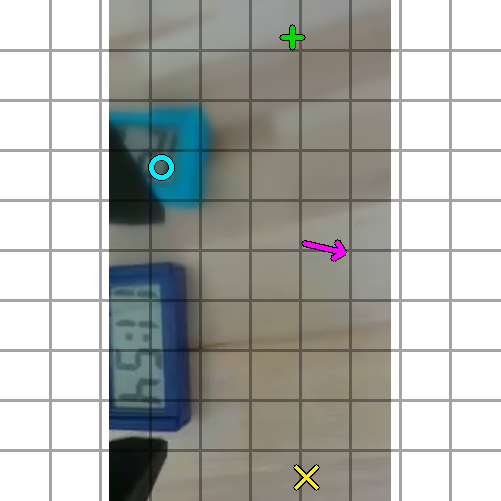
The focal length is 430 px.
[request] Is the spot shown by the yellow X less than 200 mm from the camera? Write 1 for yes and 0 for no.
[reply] 1
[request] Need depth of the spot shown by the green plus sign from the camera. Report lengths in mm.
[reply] 180 mm
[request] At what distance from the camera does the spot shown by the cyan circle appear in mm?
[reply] 167 mm
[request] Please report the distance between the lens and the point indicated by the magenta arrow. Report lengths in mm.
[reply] 165 mm
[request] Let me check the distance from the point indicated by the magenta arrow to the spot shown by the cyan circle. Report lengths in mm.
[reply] 75 mm
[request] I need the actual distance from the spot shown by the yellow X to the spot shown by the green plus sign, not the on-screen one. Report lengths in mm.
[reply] 169 mm
